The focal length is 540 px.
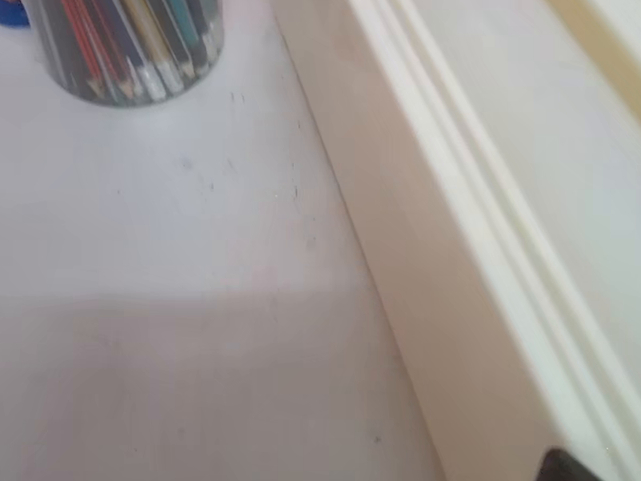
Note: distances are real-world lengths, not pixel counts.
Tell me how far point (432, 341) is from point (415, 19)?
0.274ft

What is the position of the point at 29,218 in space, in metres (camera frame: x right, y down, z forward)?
(-0.109, -0.008, 0.189)

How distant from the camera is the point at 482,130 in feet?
0.435

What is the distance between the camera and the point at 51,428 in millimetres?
161

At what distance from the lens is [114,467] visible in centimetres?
15.9

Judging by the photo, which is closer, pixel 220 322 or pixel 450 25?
pixel 450 25

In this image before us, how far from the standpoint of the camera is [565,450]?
0.099 metres

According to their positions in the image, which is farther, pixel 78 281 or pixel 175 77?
pixel 175 77

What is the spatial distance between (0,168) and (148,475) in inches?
4.86

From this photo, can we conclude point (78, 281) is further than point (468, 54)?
Yes

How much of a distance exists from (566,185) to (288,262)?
9.4 cm

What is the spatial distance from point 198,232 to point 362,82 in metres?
0.081

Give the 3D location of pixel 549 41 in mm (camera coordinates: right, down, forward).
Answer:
(66, -56, 162)

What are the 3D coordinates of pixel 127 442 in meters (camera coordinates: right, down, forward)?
(-0.059, 0.056, 0.162)

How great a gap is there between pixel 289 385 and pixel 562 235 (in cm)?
9.1

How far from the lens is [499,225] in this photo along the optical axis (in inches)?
4.78

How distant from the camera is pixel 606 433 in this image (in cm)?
10.6

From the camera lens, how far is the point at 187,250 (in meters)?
0.193

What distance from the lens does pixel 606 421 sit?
10.7 cm

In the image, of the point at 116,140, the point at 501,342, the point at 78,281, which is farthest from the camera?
the point at 116,140

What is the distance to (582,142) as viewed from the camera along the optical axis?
145mm

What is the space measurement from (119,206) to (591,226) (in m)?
0.152

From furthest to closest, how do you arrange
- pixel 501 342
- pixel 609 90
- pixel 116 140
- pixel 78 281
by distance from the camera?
pixel 116 140 → pixel 78 281 → pixel 609 90 → pixel 501 342
